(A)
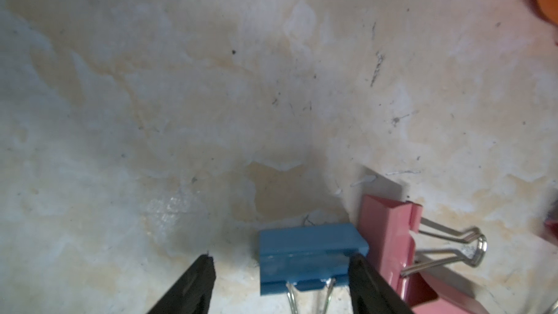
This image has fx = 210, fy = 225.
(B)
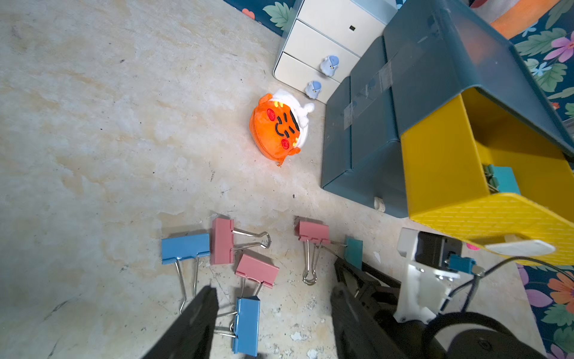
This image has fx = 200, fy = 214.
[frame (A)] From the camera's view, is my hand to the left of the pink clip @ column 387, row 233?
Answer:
yes
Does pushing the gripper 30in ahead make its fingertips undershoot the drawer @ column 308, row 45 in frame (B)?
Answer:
no
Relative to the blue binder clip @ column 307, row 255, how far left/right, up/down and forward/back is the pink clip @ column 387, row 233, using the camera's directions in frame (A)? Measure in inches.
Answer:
1.5in right, 0.3in up, 0.2in forward
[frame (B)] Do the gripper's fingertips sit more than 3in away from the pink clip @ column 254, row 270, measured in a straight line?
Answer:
yes
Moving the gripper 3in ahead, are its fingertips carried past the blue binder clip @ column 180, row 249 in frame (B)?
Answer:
no
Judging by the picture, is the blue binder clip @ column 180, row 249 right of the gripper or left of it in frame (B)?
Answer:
left
